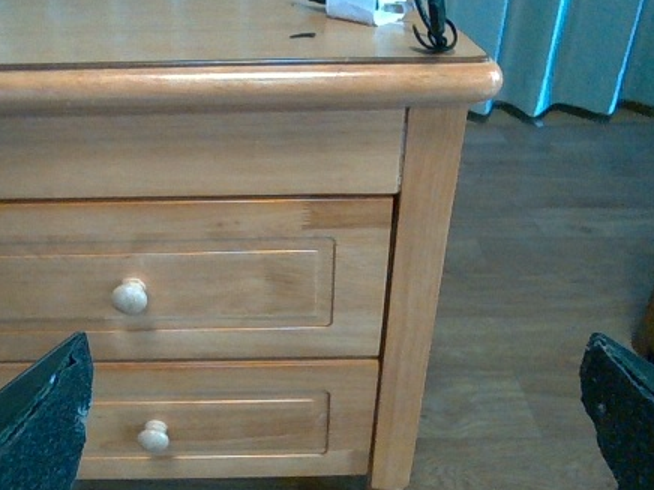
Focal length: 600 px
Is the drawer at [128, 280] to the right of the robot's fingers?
nope
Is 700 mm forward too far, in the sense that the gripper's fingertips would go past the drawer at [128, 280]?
yep
